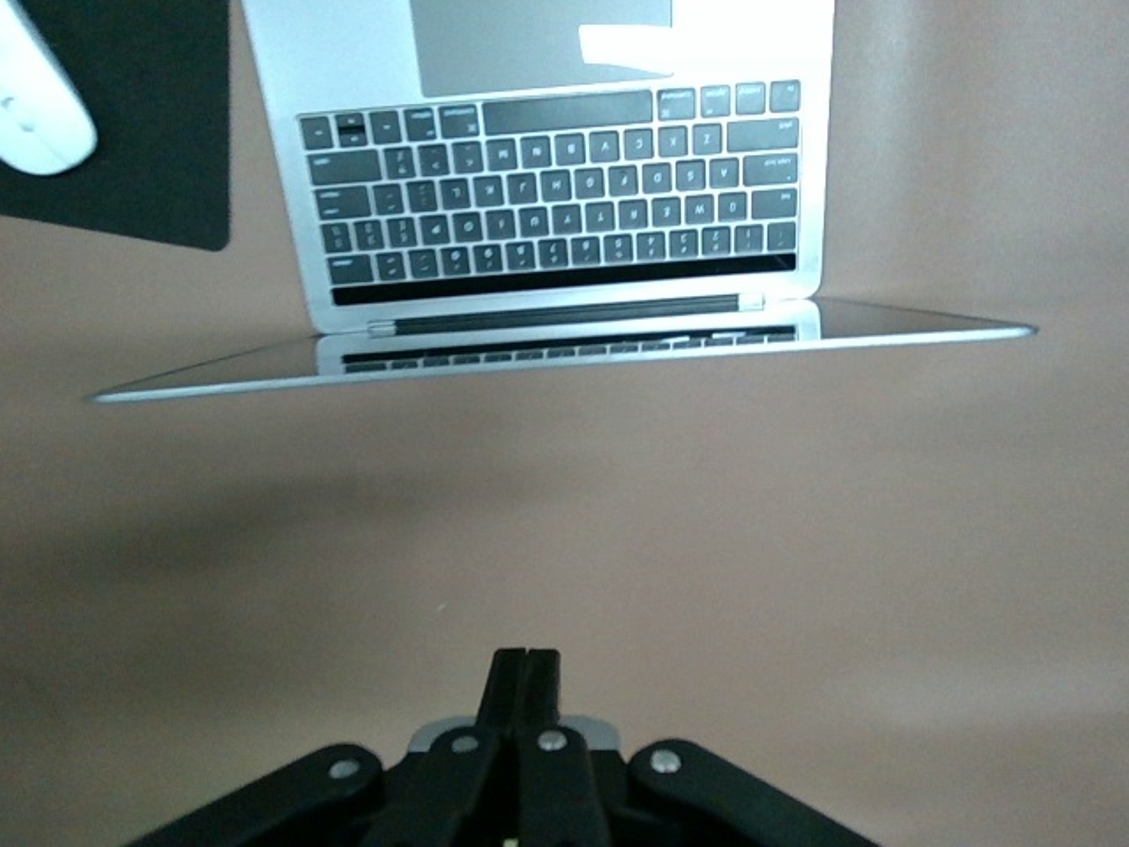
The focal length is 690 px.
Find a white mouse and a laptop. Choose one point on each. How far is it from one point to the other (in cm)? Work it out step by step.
White mouse: at (48, 136), depth ≈ 35.7 cm
Laptop: at (531, 184), depth ≈ 38.1 cm
Offset in the image plane ≈ 25.4 cm
Depth offset = 38.1 - 35.7 = 2.4 cm
Distance = √(offset in the image plane² + depth offset²) = √(25.4² + 2.4²) = 25.5 cm
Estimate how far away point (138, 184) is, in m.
0.382
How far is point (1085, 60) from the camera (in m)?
0.366
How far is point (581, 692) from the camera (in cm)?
51.0
